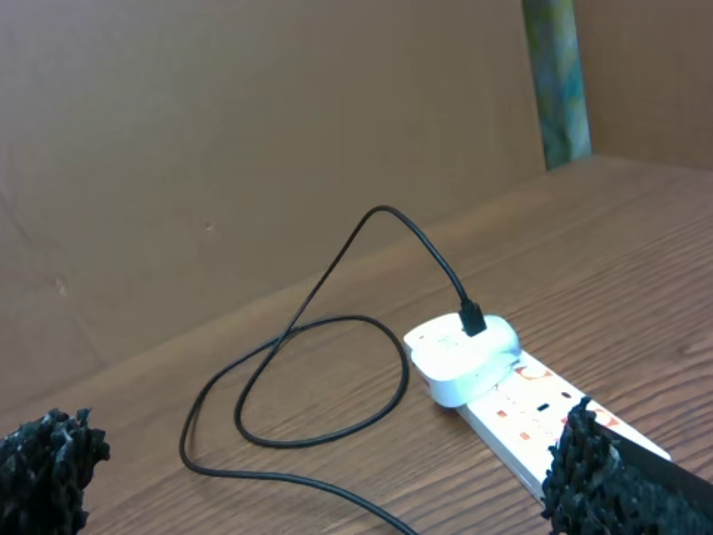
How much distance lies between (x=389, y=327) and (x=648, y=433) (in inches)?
9.19

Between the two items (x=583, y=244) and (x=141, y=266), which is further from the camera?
(x=141, y=266)

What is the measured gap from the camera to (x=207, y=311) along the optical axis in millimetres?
627

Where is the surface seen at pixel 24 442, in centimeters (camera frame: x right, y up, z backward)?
(-5.4, -2.8, -7.4)

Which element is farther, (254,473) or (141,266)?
(141,266)

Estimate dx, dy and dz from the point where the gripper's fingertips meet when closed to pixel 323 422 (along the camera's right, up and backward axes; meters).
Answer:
(-0.021, -0.091, -0.293)

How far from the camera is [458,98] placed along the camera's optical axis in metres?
0.65

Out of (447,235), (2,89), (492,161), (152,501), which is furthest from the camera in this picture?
(492,161)

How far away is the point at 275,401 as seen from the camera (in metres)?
0.43

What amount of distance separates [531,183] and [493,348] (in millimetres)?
444

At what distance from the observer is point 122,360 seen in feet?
2.00

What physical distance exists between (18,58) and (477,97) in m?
0.55

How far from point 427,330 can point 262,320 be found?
0.798ft

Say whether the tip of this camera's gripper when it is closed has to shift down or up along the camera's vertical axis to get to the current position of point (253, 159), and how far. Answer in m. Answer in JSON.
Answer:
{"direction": "up", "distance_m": 0.168}

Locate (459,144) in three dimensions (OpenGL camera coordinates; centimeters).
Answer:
(14.0, 16.8, -66.9)

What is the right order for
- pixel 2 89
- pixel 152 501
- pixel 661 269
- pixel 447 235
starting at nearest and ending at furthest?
pixel 152 501 < pixel 661 269 < pixel 2 89 < pixel 447 235

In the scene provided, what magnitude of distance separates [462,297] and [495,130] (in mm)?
428

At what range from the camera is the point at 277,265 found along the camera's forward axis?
63.8 centimetres

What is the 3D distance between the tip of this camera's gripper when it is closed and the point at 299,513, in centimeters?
25.7

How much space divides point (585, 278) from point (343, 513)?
0.31 meters

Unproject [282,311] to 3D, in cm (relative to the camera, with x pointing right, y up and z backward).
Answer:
(-9.1, -5.3, -58.6)

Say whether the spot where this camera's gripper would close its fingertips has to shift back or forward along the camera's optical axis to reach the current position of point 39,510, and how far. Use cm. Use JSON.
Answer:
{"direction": "back", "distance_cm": 1.7}

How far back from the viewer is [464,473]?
306mm

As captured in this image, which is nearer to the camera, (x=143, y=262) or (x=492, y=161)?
(x=143, y=262)

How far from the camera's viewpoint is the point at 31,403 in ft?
1.91

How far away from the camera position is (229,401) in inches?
17.79

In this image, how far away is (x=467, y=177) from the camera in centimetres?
68.9
